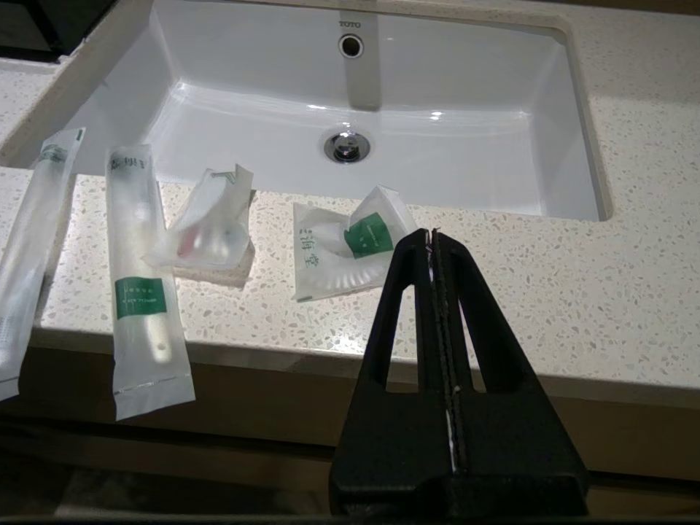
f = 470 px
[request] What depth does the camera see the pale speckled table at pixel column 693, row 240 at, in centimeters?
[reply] I'd estimate 32.9 centimeters.
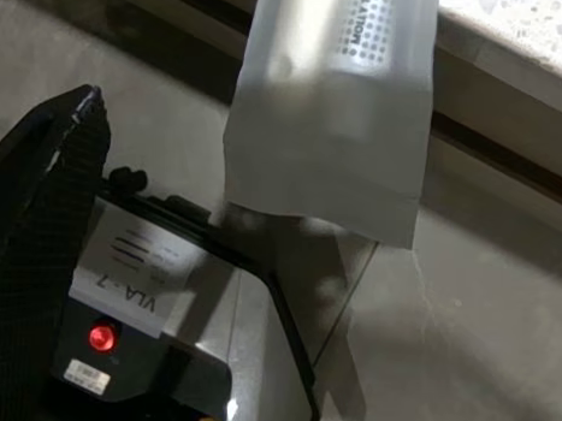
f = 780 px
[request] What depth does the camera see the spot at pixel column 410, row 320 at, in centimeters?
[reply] I'd estimate 102.4 centimeters.
